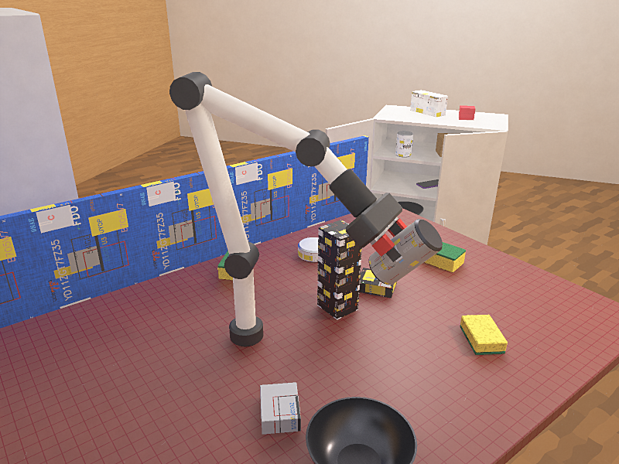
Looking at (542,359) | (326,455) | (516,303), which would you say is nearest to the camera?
(326,455)

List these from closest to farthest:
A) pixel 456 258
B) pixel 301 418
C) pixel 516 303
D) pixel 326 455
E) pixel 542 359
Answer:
pixel 326 455 → pixel 301 418 → pixel 542 359 → pixel 516 303 → pixel 456 258

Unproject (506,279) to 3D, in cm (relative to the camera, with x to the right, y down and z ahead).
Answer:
(48.7, 11.8, 125.7)

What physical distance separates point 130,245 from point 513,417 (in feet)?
3.169

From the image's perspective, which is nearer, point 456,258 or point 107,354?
point 107,354

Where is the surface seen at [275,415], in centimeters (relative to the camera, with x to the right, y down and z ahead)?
(-5.4, 29.7, 82.2)

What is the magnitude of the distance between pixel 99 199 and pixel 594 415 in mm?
1891

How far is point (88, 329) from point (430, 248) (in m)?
0.725

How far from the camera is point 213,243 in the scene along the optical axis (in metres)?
1.469

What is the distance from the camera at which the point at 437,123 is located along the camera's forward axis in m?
2.287

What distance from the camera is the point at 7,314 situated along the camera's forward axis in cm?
118.3

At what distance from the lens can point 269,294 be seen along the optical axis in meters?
1.192

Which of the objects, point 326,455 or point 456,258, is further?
point 456,258

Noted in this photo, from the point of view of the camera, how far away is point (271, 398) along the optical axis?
85.5 cm

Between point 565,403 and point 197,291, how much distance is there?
2.606 ft

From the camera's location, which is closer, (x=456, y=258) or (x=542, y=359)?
(x=542, y=359)

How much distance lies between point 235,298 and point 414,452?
43.5cm

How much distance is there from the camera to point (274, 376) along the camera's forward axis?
0.946 m

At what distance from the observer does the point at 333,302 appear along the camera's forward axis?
109.7 cm

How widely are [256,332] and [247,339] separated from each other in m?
0.022

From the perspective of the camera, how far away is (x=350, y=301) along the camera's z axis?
1108 mm

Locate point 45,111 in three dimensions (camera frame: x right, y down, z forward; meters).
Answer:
(-0.982, -0.447, 1.890)

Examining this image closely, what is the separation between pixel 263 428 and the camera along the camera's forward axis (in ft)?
2.684
